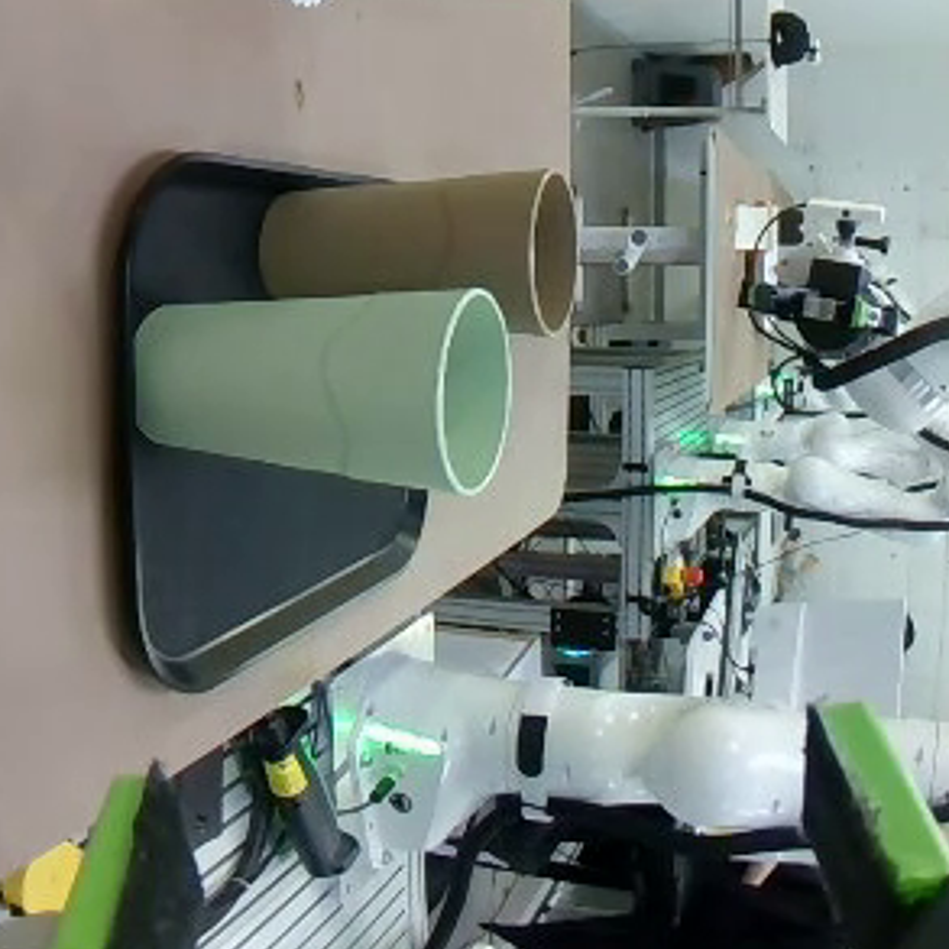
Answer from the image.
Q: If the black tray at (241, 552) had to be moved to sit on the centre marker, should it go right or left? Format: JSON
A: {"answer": "right"}
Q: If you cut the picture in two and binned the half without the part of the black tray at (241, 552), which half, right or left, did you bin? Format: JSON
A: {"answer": "right"}
